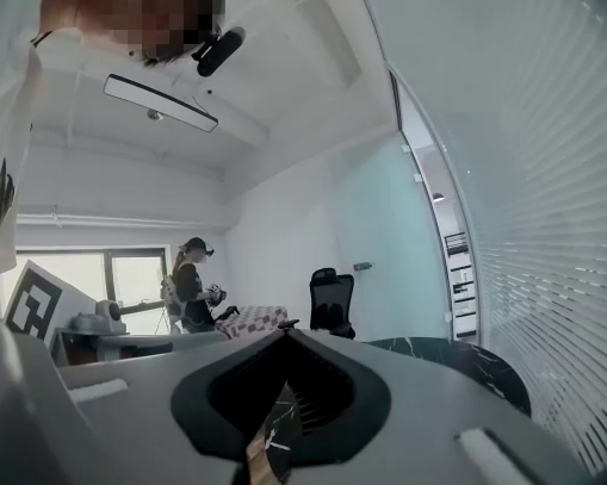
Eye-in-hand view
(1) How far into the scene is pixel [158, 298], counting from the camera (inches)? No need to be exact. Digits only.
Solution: 92
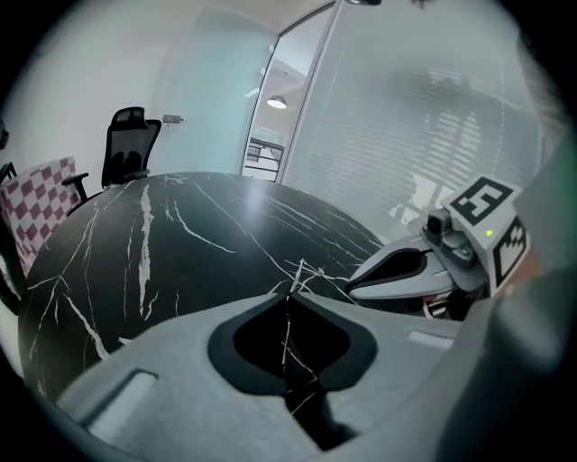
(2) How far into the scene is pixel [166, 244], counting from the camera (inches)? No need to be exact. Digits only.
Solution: 6
